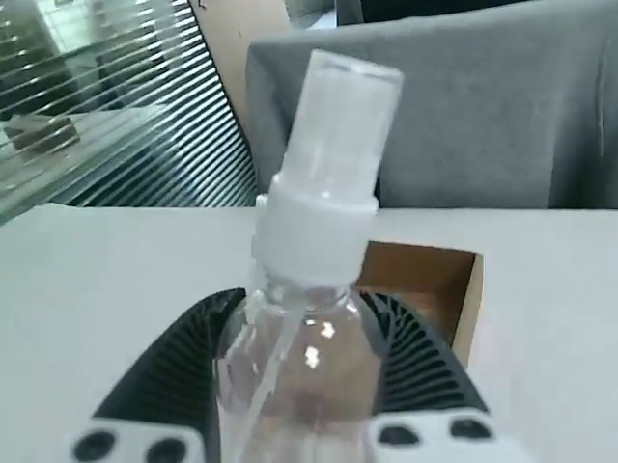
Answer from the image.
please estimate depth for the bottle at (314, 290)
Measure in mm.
98 mm

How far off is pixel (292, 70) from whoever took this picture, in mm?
557 mm

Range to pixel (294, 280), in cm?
10 cm

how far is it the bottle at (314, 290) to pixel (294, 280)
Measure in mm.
6 mm

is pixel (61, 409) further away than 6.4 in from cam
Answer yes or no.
yes

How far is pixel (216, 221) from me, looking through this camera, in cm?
63 cm

